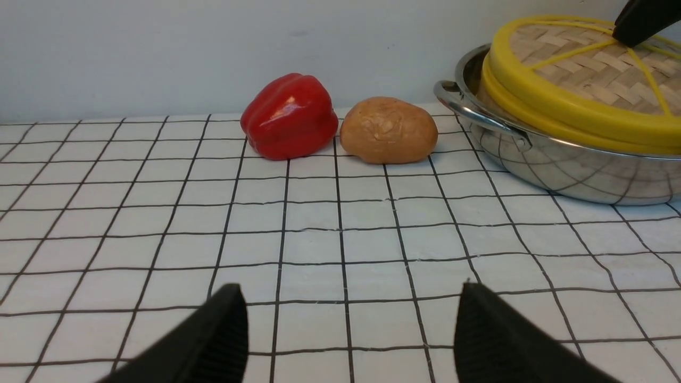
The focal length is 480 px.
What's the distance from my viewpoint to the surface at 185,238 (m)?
0.386 m
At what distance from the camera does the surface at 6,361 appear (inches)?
11.5 in
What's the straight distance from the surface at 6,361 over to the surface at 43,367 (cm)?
2.5 cm
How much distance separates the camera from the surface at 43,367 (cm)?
29.1 cm
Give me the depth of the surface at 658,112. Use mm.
363 mm
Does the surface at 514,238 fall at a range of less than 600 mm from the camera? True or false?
true
